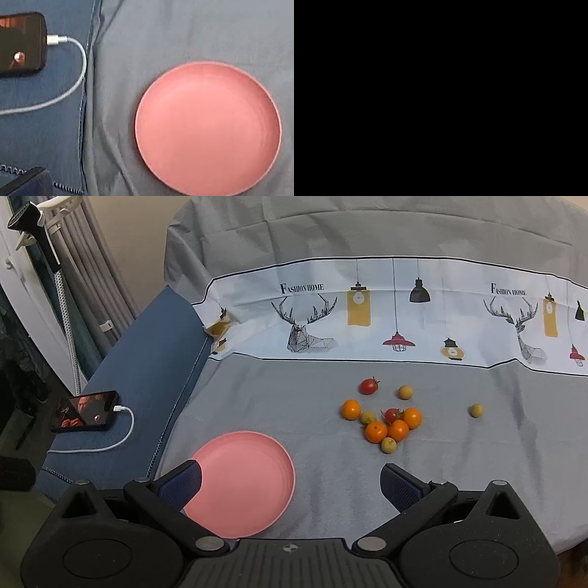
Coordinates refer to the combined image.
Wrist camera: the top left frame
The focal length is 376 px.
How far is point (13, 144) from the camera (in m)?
0.348
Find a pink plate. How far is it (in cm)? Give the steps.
Location: (208, 130)
Edge pixels: (134, 130), (282, 130)
Size in the image = 282 - 134 = 148 px
Actual size ≈ 20.2 cm
Distance from the camera = focal length × actual size / size in the image = 376 × 20.2 / 148 = 51.3 cm
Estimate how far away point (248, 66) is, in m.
0.575
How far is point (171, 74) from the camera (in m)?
0.533
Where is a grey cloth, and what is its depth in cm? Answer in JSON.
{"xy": [227, 16], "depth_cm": 61.9}
